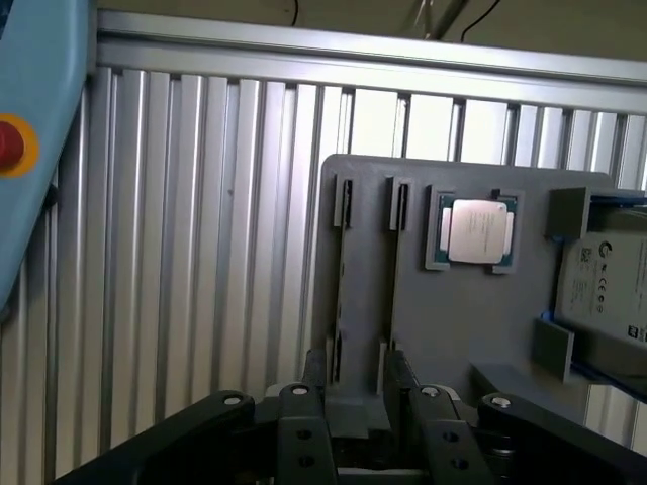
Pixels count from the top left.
Of the hard drive at <607, 288> and the grey fixture at <455, 334>, nearest the camera position is the hard drive.
The camera is separated from the processor at <477, 230> by 27 centimeters.
The narrow slotted holders at <343, 207> appears at a camera distance of 26 centimeters.
Looking through the camera, the surface at <624, 73> is about 28 centimeters away.
The distance between the lens and the surface at <216, 300> is 29 centimeters.
The surface at <102, 107> sits 28 centimeters from the camera.
